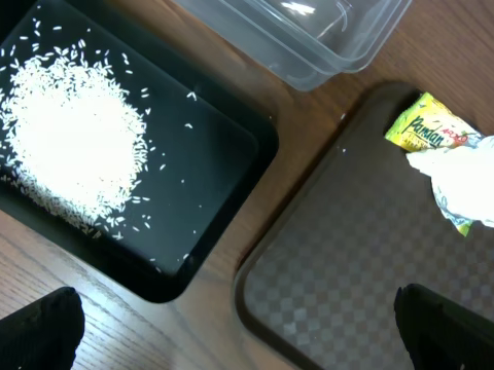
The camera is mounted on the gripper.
* **claw tip to the brown tray at (x=361, y=239) distance (cm):** 28
* **the black tray at (x=217, y=154) offset from the jaw tips along pointing direction (cm):** 23
* **the black tray at (x=217, y=154) lateral offset from the fingertips (cm; use signs: + is right):** -2
